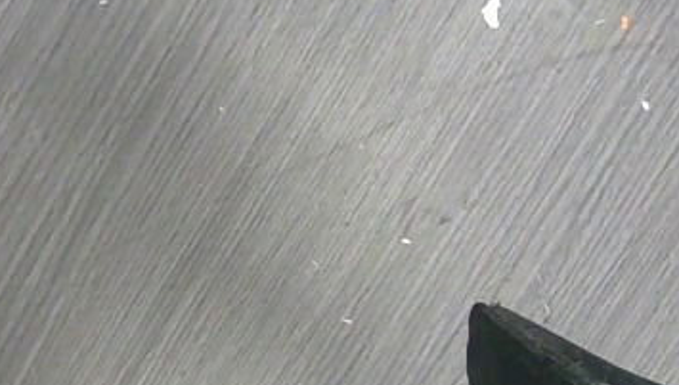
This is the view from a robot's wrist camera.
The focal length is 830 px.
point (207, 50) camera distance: 27.8 centimetres
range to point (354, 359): 29.5 centimetres
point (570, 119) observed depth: 29.9 centimetres
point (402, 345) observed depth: 29.7 centimetres
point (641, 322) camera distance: 30.9 centimetres
